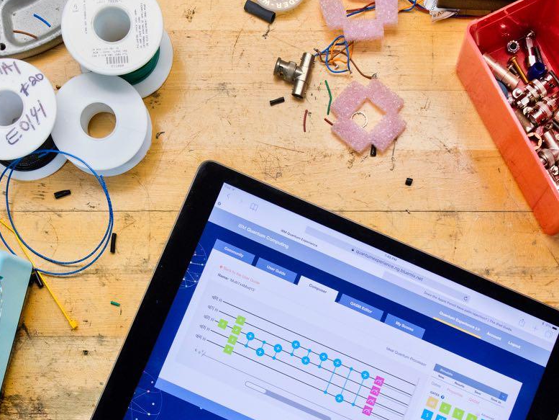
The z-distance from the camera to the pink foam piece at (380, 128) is 691 millimeters.
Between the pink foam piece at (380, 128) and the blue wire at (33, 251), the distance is 278 millimeters.
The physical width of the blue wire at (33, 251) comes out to 87 millimeters.
